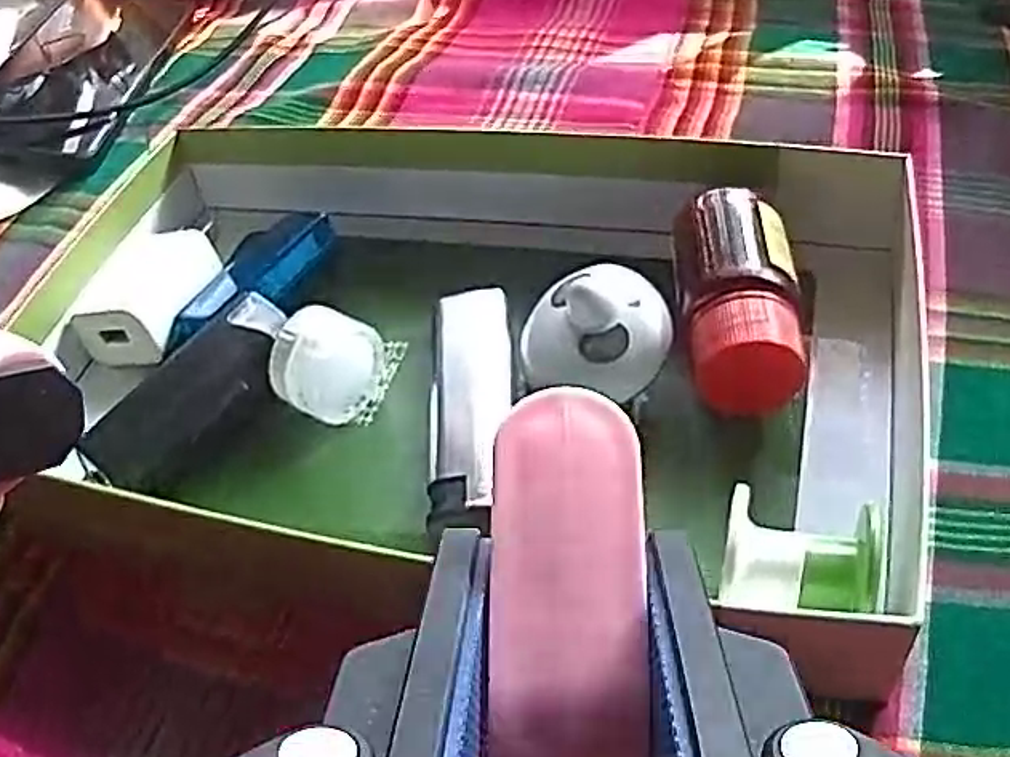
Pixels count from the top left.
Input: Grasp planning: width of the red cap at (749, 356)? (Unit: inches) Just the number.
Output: 1.0
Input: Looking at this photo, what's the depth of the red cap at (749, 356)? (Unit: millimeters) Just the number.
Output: 226
